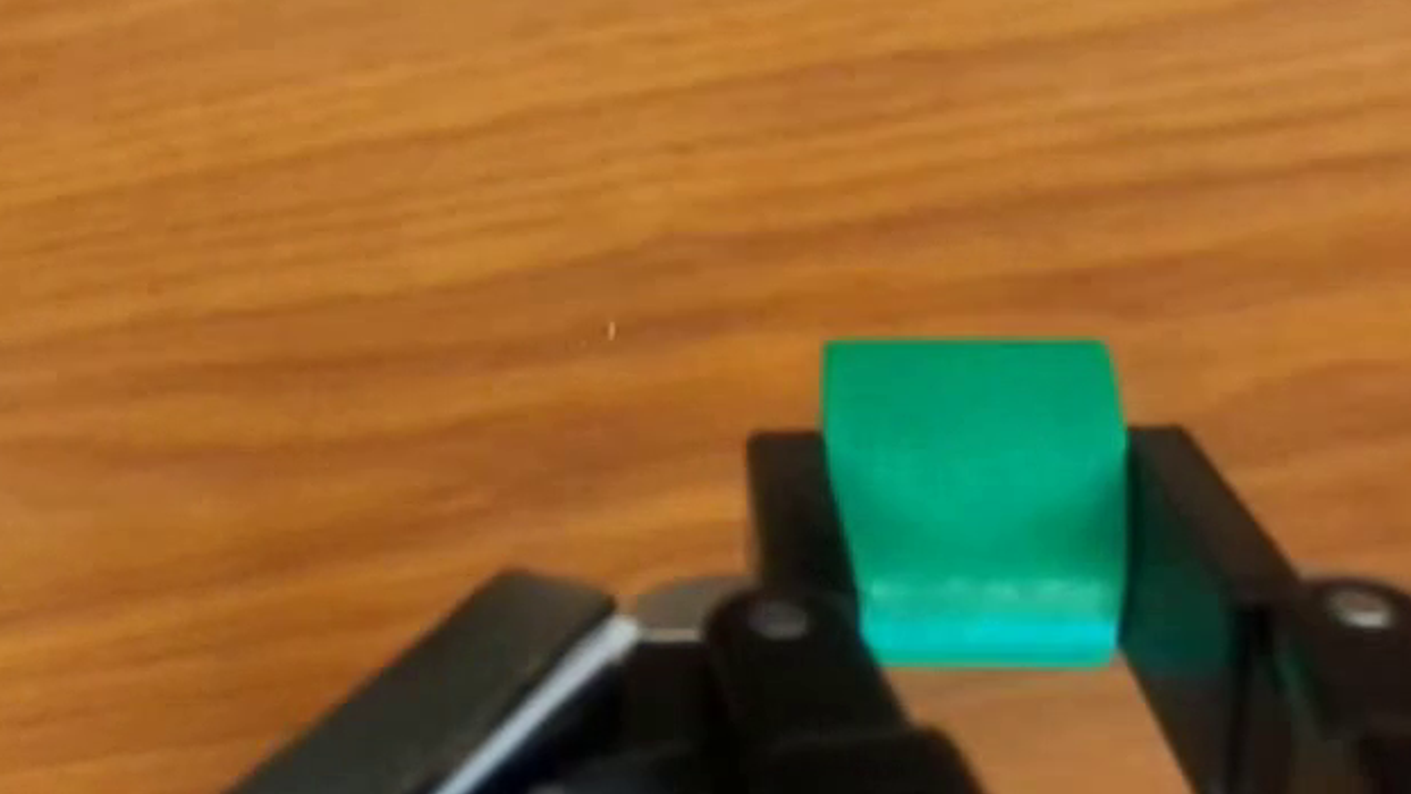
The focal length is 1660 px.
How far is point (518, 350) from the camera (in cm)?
31.2
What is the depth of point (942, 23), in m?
0.291
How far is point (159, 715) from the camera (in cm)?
33.9
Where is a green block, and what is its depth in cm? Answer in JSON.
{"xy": [967, 423], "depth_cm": 16.9}
